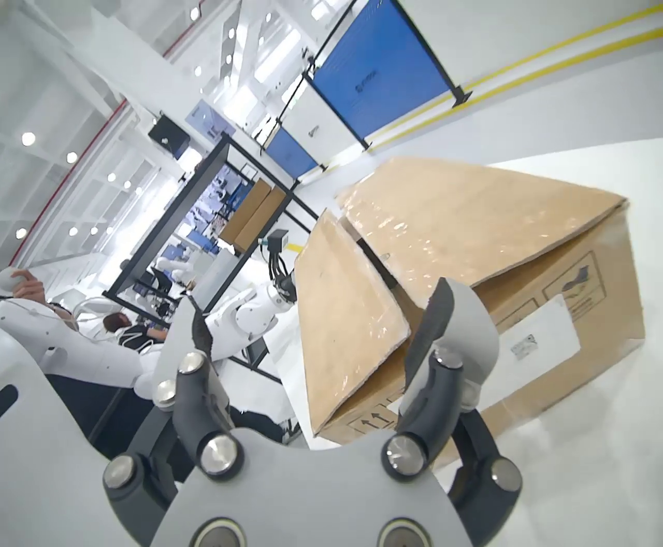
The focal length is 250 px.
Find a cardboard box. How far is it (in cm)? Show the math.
Pixel: (261, 188)
Endpoints: (225, 241), (265, 182)
Size in the image = sqrt((265 - 225)**2 + (241 - 182)**2) = 71 px
True size ~ 29.3 cm
Depth = focal length * true size / size in the image = 250 * 29.3 / 71 = 103.2 cm
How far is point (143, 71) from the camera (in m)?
3.186
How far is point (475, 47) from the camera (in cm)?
159.9
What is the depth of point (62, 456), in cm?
30.3
